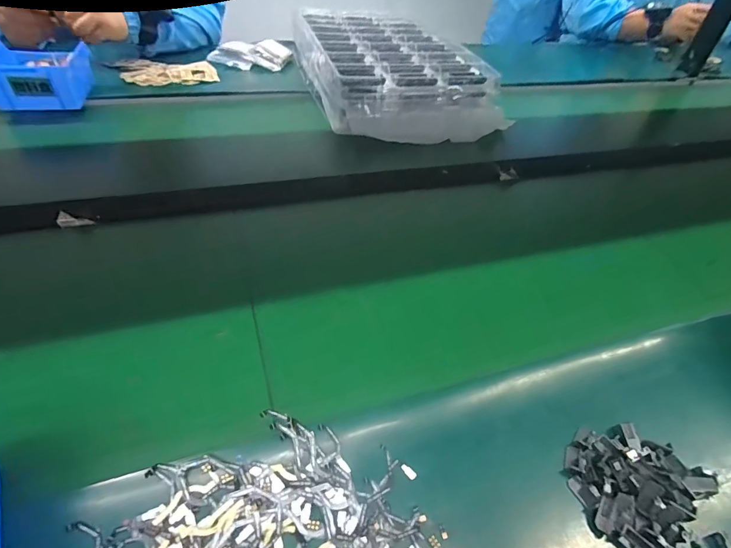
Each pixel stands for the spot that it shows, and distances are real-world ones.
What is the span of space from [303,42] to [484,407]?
815 millimetres

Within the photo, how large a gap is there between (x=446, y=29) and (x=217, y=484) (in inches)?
84.25

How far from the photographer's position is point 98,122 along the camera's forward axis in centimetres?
68.3

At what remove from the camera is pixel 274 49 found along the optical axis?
33.50 inches

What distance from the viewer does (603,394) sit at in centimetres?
33.2

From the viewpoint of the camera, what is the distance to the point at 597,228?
0.651 meters

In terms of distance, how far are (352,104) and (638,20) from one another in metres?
1.048

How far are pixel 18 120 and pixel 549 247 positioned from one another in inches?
33.43

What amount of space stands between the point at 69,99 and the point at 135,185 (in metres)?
0.291

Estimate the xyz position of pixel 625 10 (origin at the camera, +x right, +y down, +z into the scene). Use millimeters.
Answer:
(733, -741, 1129)

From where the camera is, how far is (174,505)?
246 millimetres

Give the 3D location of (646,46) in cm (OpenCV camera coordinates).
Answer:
(85.7, -69.2, 121.9)

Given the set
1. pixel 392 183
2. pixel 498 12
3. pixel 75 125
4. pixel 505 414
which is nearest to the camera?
pixel 505 414

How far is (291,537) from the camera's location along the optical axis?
0.240m

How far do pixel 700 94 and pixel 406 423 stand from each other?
4.086 ft

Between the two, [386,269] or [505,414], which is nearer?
[505,414]

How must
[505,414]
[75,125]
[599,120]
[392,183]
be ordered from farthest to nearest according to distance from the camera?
1. [599,120]
2. [75,125]
3. [392,183]
4. [505,414]

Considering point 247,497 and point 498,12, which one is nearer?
point 247,497

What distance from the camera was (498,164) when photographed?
0.589m

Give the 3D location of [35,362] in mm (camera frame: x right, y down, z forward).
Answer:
(-292, 79, 355)

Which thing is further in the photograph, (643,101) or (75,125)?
(643,101)

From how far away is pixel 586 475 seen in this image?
27.6 cm

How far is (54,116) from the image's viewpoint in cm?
64.6
